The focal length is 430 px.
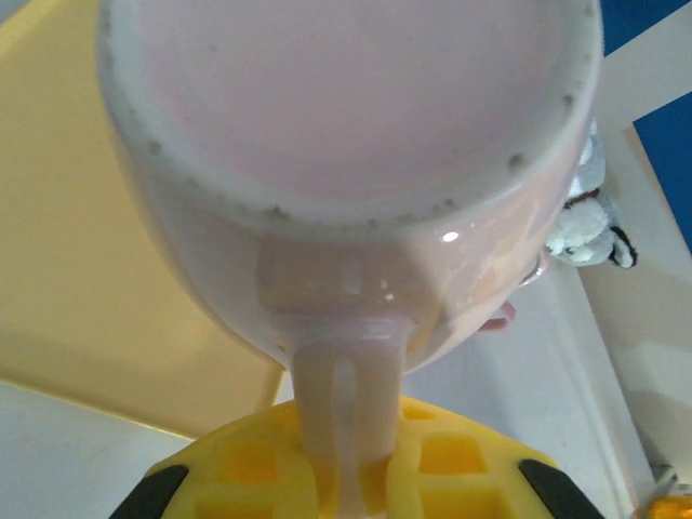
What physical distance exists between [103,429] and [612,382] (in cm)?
63.5

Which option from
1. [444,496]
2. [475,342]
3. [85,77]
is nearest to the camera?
[444,496]

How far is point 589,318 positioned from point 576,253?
0.12 m

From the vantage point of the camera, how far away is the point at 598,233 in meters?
0.54

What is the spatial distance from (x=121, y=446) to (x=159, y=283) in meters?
0.10

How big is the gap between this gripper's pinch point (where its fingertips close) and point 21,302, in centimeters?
24.7

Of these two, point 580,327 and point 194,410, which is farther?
point 580,327

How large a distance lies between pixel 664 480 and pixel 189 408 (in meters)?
0.67

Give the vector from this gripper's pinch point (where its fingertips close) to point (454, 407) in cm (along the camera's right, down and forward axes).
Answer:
(10.4, 11.1, 32.2)

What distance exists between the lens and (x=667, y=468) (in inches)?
24.35

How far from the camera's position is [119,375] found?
0.865ft

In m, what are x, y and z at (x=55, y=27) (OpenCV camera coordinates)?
(-0.213, -0.170, 0.309)

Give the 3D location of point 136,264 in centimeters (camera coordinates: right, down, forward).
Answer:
(-14.4, 0.4, 29.1)

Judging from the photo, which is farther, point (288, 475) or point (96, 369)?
point (96, 369)

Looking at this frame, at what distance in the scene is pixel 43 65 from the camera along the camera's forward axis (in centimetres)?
29.7

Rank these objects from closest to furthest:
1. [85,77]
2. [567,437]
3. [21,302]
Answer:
1. [21,302]
2. [85,77]
3. [567,437]

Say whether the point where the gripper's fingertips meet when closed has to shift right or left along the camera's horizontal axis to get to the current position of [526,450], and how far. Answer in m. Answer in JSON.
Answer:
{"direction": "right", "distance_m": 0.027}

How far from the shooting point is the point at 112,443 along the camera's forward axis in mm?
252

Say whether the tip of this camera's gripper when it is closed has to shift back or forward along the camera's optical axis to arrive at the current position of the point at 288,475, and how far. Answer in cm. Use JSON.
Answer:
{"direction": "back", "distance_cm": 3.3}

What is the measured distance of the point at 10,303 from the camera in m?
0.24

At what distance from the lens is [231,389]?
0.30 metres

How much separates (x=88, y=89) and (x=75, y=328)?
0.578 ft

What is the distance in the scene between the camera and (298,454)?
2.61 inches

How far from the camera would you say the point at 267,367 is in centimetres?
31.9

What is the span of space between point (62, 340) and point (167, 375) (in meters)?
0.07

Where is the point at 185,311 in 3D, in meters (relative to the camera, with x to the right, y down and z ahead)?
(-0.114, 0.037, 0.299)
